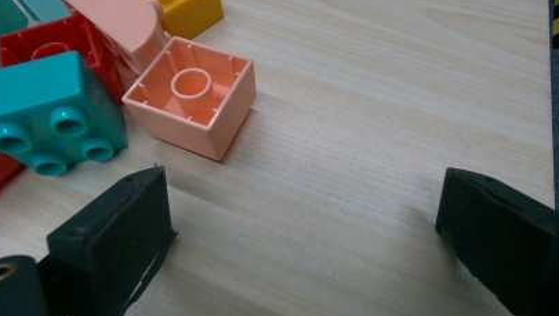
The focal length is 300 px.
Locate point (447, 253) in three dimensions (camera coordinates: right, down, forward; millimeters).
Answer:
(53, 30, 95)

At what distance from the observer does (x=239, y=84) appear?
9.9 cm

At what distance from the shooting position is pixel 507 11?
5.95 inches

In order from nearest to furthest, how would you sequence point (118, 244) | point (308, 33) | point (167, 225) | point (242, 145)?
1. point (118, 244)
2. point (167, 225)
3. point (242, 145)
4. point (308, 33)

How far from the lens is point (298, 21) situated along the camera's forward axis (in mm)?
147

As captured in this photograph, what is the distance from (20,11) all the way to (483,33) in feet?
0.73

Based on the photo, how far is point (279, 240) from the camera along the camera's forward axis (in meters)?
0.10

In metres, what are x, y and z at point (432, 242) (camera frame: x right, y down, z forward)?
(0.049, 0.027, 0.097)

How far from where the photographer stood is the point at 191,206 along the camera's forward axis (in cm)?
10.2

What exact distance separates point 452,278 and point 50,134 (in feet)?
0.43

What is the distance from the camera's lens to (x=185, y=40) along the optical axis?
0.10m

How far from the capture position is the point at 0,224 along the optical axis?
9.9 cm

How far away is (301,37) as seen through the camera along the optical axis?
142 mm

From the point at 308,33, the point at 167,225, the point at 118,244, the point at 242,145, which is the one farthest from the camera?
the point at 308,33

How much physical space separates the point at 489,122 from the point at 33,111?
0.16m

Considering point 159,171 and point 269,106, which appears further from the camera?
point 269,106

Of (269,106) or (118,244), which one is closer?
(118,244)

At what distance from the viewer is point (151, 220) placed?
7.3 centimetres

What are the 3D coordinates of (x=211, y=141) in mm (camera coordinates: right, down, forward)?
(-21, -5, 94)

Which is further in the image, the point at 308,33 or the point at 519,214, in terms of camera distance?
the point at 308,33

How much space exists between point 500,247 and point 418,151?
5.2 cm

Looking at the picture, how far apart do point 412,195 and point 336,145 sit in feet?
0.10

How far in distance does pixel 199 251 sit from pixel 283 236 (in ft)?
0.09
